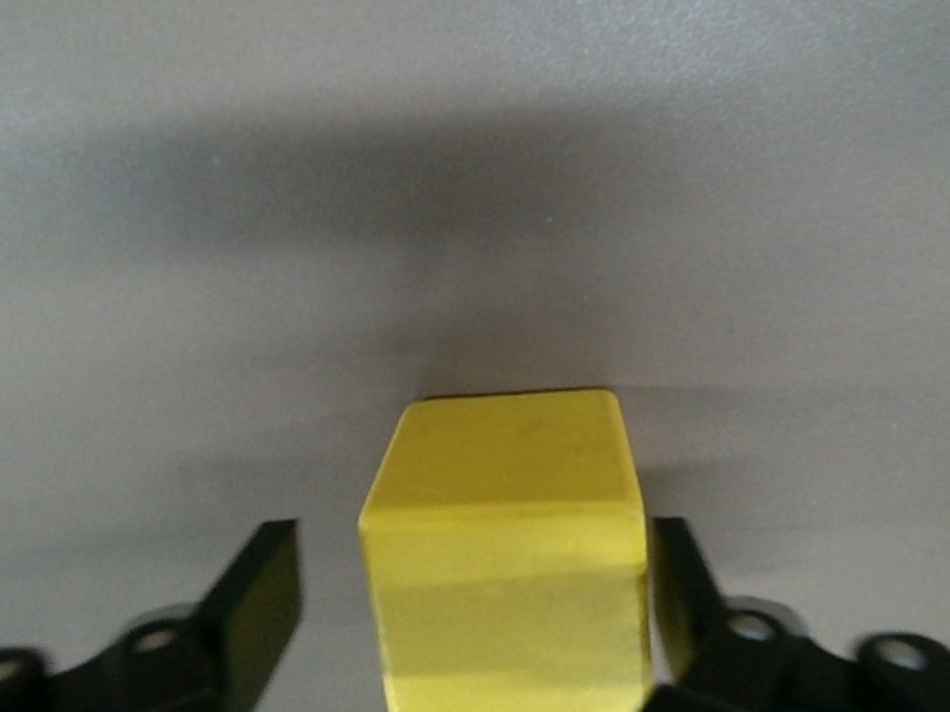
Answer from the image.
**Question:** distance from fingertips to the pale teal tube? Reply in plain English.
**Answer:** I don't see any pale teal tube in this image.

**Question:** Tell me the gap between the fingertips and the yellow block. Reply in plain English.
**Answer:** Something like 3.0 centimetres.

